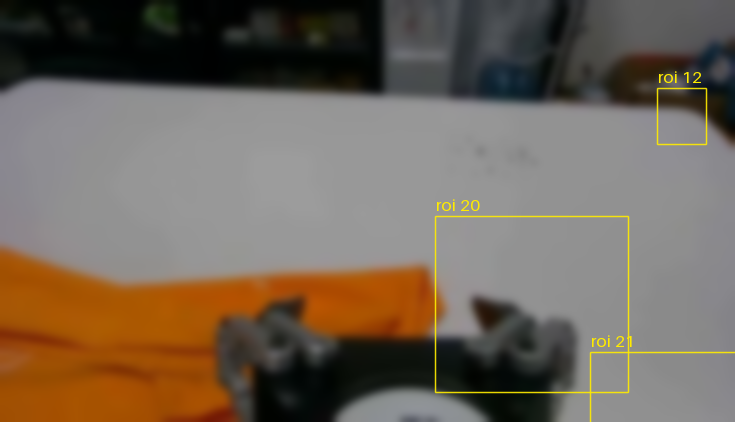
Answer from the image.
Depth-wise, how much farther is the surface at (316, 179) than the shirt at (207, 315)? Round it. ~14 centimetres
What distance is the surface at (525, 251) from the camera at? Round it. ~39 centimetres
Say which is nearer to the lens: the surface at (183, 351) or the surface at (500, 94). The surface at (183, 351)
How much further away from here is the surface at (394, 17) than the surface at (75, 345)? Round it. ~120 centimetres
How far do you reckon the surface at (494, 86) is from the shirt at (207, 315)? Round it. ~163 centimetres
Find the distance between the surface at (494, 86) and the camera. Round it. ~166 centimetres
